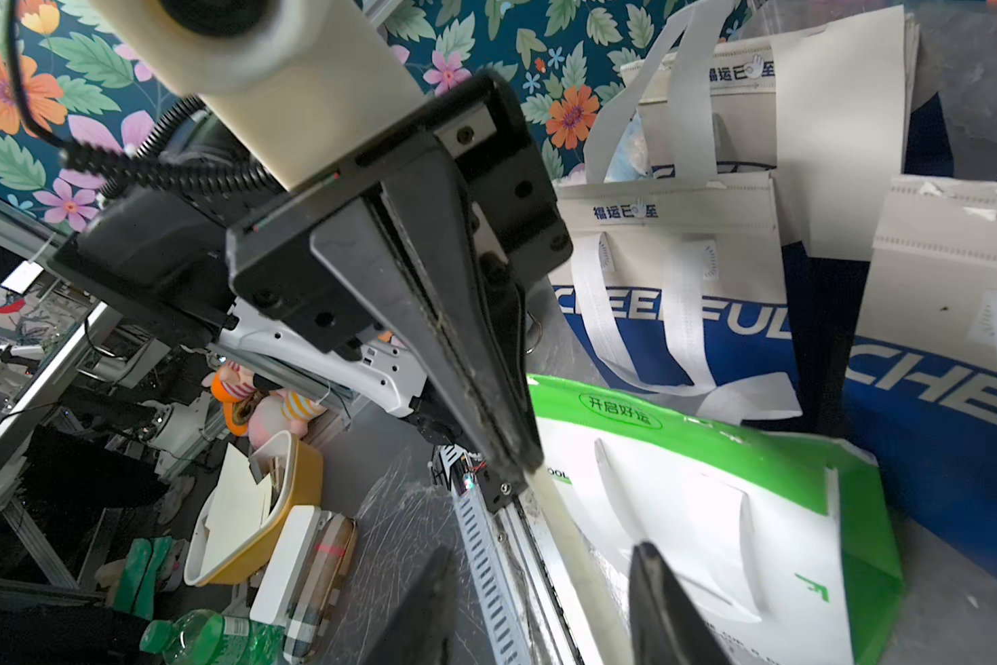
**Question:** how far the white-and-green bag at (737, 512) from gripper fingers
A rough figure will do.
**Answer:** 6 inches.

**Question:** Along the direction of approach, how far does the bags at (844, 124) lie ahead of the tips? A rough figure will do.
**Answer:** 9 inches.

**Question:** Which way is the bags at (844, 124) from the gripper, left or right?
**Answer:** Right.

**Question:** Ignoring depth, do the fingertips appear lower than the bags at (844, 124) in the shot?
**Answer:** Yes.

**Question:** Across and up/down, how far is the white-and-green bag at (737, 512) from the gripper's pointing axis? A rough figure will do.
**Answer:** 4 inches right, 3 inches down.

